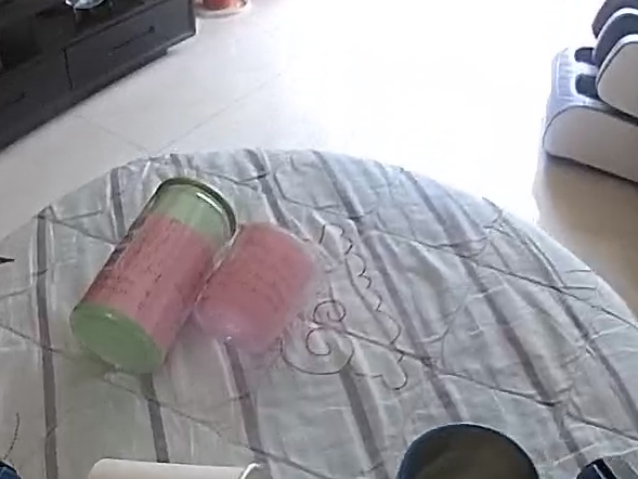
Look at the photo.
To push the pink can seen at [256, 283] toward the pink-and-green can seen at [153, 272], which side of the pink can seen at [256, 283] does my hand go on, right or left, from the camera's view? right
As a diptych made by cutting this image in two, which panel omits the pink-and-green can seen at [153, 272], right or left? right
